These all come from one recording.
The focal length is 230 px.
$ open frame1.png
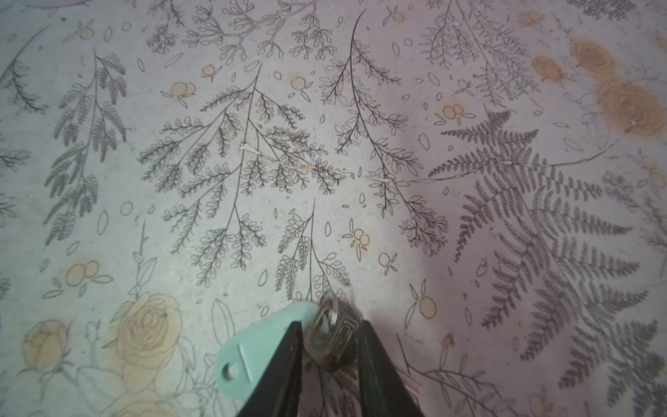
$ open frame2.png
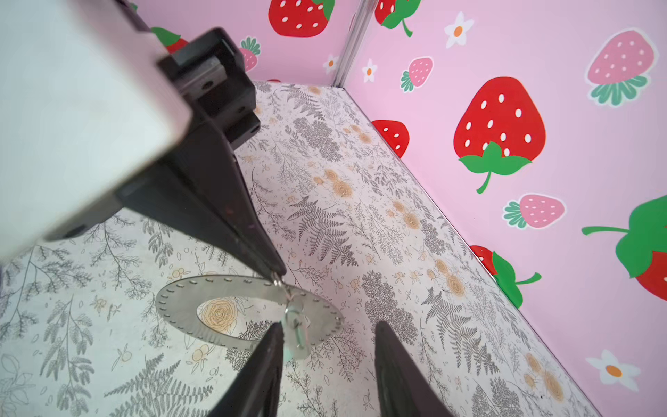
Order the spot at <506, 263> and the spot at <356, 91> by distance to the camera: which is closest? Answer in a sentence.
Weighing the spot at <506, 263> against the spot at <356, 91> for camera distance, the nearer is the spot at <506, 263>.
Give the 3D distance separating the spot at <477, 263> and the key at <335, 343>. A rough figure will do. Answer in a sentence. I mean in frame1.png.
The real-world distance between the spot at <477, 263> and the key at <335, 343> is approximately 78 mm.
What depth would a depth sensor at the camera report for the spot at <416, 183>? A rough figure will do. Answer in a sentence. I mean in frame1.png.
The camera sees the spot at <416, 183> at a depth of 127 mm.
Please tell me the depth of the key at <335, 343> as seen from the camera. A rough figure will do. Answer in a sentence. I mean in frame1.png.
From the lens, the key at <335, 343> is about 96 mm away.
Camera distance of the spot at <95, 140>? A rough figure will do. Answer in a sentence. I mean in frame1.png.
By my estimate, the spot at <95, 140> is 125 mm from the camera.
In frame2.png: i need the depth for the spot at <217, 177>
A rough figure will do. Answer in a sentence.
The image puts the spot at <217, 177> at a depth of 103 mm.
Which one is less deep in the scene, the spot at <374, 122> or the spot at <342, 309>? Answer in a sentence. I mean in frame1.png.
Of the spot at <342, 309> and the spot at <374, 122>, the one nearer the lens is the spot at <342, 309>.
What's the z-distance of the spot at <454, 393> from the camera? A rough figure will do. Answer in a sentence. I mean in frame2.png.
The range from the camera to the spot at <454, 393> is 345 mm.
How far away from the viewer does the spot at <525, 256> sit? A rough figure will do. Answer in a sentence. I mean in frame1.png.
Looking through the camera, the spot at <525, 256> is about 118 mm away.
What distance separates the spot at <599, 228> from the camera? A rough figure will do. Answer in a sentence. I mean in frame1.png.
In camera coordinates, the spot at <599, 228> has a depth of 125 mm.
